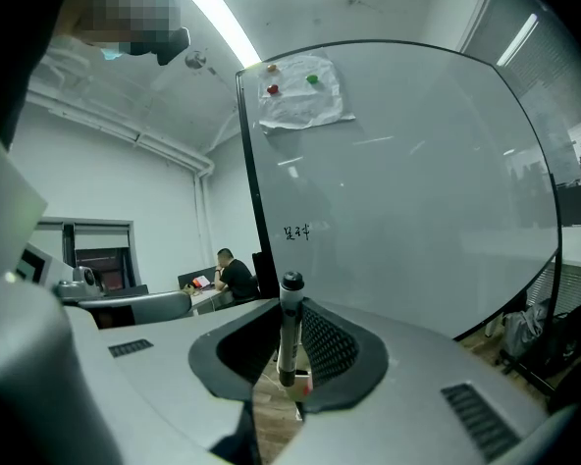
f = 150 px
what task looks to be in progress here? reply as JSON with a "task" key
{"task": "handling a marker with the gripper in front of a whiteboard"}

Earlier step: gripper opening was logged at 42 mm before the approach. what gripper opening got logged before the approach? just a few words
42 mm

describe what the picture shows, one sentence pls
A wide-angle wrist camera view of an office, with a gripper around a marker in front of a whiteboard and a person in black sitting at a desk in the background.

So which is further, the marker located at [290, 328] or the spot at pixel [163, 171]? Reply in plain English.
That's the spot at pixel [163, 171].

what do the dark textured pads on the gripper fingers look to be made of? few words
Black rubber or plastic

